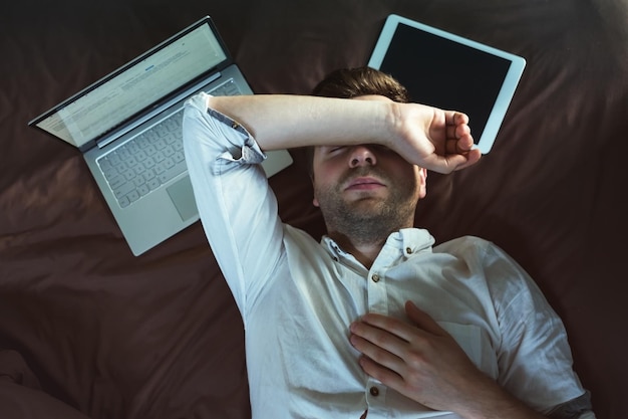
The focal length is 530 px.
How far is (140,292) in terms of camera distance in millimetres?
1127

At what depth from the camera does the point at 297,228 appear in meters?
1.12

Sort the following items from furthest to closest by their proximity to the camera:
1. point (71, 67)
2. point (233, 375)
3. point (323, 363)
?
point (71, 67)
point (233, 375)
point (323, 363)

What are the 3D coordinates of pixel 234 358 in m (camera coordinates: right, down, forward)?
(-0.16, 0.30, 1.09)

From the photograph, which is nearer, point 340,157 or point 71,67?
point 340,157

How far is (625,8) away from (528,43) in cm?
23

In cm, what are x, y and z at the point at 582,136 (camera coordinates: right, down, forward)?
(58, -16, 115)

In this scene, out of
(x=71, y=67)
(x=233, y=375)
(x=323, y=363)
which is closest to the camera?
(x=323, y=363)

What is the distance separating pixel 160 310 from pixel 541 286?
782 millimetres

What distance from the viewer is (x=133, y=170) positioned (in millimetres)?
1188

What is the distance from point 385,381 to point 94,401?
602 millimetres

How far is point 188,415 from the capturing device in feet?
3.48

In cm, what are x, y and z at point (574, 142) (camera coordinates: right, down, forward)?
(56, -14, 115)

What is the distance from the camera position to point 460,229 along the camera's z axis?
3.76ft

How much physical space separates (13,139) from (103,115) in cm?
26

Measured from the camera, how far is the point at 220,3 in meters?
1.30

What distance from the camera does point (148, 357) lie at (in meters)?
1.09

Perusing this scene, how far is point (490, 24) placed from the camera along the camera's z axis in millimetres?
1251

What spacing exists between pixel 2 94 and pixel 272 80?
640 mm

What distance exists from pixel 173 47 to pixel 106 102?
18 centimetres

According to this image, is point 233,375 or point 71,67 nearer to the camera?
point 233,375

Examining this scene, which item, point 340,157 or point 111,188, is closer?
point 340,157

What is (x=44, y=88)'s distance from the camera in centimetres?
126
